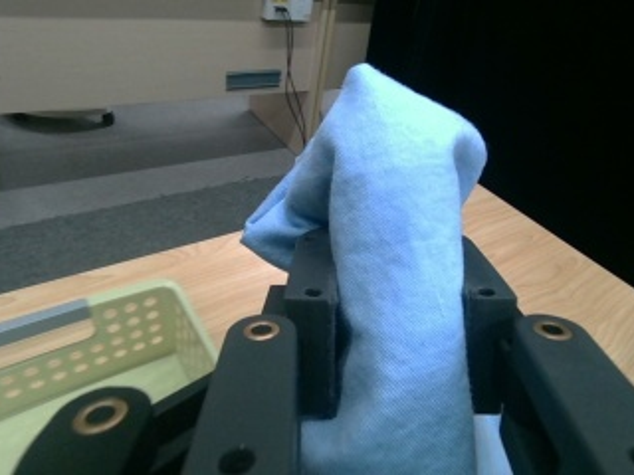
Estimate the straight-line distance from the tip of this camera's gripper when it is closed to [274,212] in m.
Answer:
0.03

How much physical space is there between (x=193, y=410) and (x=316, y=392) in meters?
0.02

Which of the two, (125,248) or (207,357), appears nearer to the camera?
(207,357)

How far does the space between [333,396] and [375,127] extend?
5.2 centimetres

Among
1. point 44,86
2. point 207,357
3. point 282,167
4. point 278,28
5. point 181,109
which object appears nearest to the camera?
point 207,357

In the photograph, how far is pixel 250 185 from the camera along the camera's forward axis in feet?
5.65

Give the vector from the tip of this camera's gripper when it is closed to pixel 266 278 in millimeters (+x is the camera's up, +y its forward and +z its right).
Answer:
(-39, 379, -71)

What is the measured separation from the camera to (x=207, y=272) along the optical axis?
48.7 centimetres

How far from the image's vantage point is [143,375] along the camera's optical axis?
1.236 ft

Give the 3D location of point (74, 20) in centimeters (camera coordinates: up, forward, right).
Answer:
(59.9, 120.8, -66.9)

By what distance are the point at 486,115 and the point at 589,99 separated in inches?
13.68

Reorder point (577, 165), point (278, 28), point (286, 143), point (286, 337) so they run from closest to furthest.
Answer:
point (286, 337)
point (577, 165)
point (278, 28)
point (286, 143)

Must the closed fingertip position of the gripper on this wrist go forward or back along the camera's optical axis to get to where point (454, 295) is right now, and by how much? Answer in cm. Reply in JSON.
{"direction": "back", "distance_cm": 3.5}

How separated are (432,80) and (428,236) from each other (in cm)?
160.9

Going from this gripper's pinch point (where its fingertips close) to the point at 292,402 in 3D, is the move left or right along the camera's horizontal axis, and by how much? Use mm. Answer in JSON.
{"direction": "left", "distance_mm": 18}

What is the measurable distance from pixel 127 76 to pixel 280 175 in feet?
2.22

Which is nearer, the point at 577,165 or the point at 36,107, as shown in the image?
the point at 577,165

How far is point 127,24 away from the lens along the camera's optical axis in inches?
50.25

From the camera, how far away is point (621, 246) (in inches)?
42.50

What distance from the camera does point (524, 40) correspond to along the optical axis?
3.970 ft

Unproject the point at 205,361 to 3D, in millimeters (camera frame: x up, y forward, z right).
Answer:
(-92, 323, -83)

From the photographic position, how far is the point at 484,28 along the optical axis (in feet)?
4.32

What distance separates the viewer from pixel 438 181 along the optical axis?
8.3 cm

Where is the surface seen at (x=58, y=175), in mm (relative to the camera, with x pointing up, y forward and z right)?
(227, 1596, -939)

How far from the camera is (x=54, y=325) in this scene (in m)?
0.32

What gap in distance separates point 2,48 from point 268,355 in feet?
4.84

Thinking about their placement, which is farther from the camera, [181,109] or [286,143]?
[181,109]
